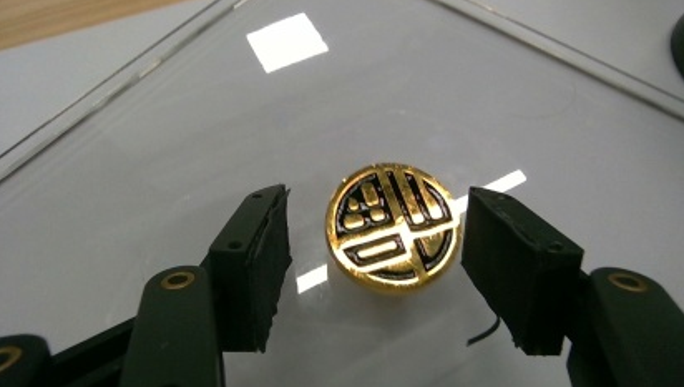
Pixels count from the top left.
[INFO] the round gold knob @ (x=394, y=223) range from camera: 9.0 cm
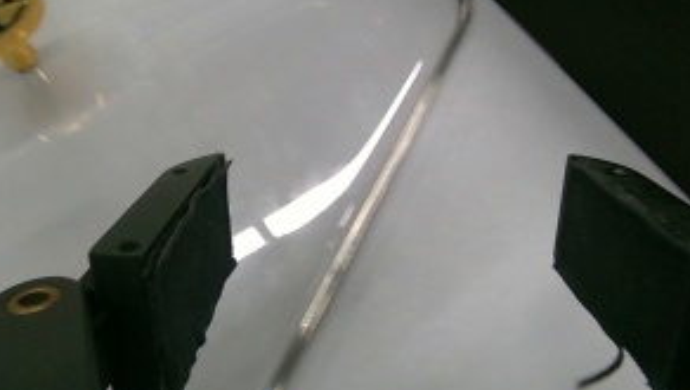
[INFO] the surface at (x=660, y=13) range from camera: 13.9 cm
